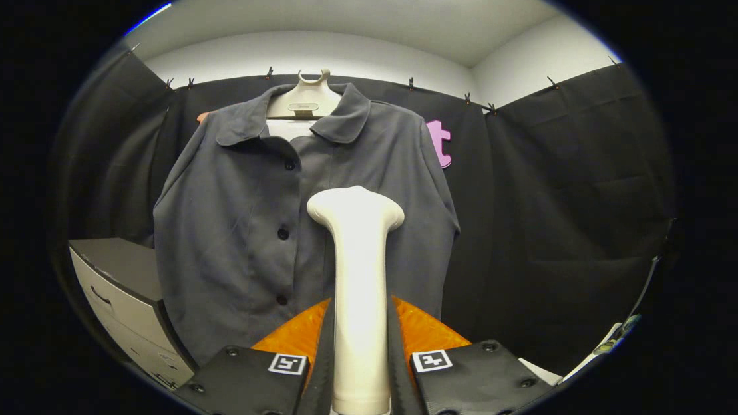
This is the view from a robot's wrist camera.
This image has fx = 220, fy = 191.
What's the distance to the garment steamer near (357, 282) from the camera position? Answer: About 0.123 meters.
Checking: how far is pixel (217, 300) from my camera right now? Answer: About 0.225 meters.
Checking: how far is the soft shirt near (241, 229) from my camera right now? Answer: About 0.250 meters.
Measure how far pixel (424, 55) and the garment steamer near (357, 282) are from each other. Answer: About 2.476 meters.
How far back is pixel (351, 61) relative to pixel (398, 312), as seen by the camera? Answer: About 1.309 meters.
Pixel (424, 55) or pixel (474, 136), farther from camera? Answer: Pixel (424, 55).
